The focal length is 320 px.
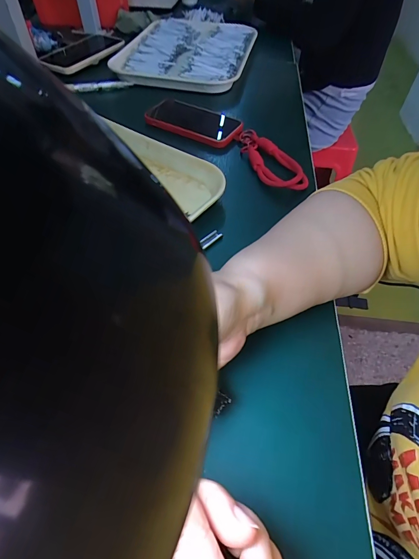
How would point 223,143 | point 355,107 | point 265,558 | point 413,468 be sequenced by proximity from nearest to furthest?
point 265,558
point 413,468
point 223,143
point 355,107

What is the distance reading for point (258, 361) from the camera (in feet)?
0.769

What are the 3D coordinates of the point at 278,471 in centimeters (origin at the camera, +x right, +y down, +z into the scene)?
(4.4, 12.4, 20.7)

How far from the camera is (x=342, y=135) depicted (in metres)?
1.025

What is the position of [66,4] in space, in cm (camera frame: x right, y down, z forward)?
(-31.4, -60.4, 70.7)

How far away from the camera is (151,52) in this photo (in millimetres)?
597

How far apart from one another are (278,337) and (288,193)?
0.203 meters

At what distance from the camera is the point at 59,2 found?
71.5 centimetres

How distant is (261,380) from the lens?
0.232 meters

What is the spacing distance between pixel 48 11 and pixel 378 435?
1034 millimetres

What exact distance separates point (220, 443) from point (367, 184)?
0.234 metres

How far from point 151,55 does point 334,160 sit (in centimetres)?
77.1

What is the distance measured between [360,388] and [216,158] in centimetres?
38.2

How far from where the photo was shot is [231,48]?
62.4 centimetres

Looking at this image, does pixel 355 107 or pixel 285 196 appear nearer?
pixel 285 196

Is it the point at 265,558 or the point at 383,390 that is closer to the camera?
the point at 265,558

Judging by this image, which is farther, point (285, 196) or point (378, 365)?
point (378, 365)

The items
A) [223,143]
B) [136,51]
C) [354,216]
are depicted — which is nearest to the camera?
[354,216]

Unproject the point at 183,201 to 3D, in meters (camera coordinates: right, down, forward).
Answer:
(-0.031, -0.093, 0.384)

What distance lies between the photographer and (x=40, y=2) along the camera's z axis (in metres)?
0.740

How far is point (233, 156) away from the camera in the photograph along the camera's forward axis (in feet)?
1.390

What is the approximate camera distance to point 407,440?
0.642 ft

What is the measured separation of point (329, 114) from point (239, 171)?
743 mm
